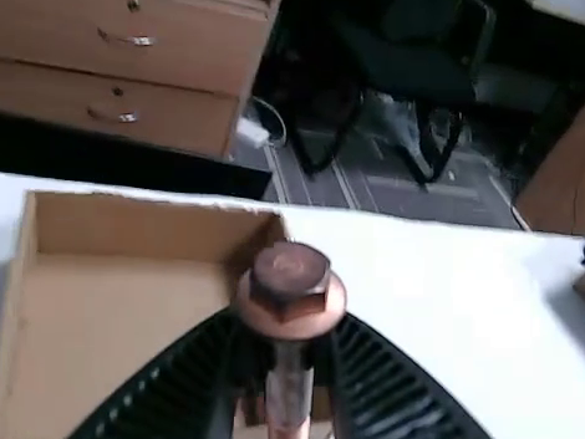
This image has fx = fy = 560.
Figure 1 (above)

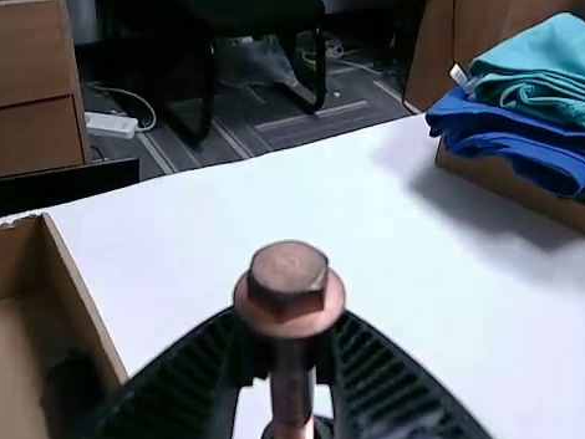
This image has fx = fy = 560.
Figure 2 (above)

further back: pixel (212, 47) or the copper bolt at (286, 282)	pixel (212, 47)
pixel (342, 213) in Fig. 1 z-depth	0.49 metres
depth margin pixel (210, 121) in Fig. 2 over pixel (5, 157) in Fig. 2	0.59 metres
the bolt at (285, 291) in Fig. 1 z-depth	0.11 metres
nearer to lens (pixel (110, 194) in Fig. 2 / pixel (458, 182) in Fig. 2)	pixel (110, 194) in Fig. 2
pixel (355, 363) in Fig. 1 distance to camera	0.11 metres
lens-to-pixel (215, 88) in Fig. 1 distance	1.20 metres
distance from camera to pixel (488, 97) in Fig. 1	2.49 metres
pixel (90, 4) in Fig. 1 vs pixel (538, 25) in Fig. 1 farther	pixel (538, 25) in Fig. 1
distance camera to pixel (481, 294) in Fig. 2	0.37 metres
